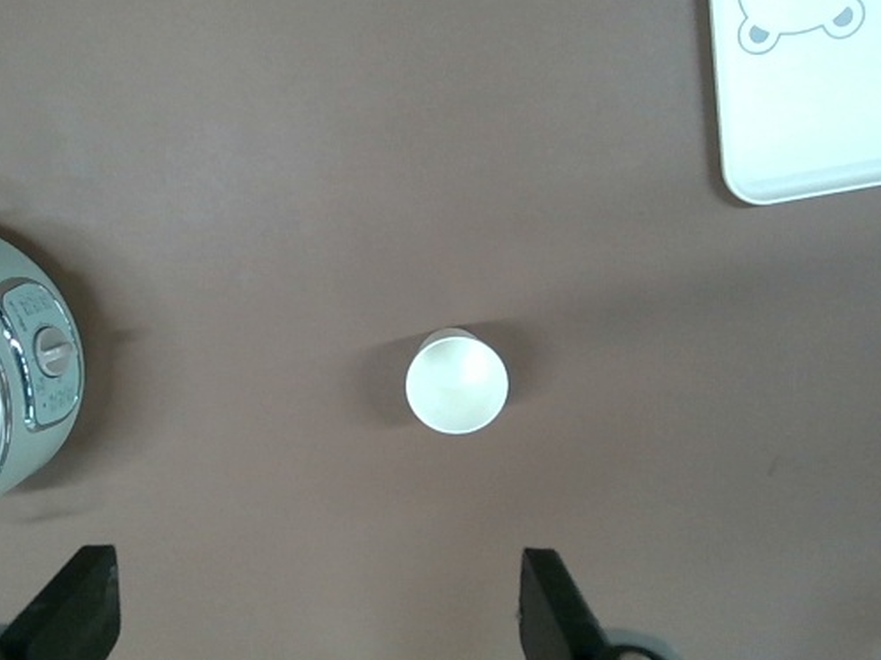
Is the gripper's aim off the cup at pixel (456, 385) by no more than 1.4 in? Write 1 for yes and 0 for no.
0
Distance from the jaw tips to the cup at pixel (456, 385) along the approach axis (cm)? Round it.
35 cm
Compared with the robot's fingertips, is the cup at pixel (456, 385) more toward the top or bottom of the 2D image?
top
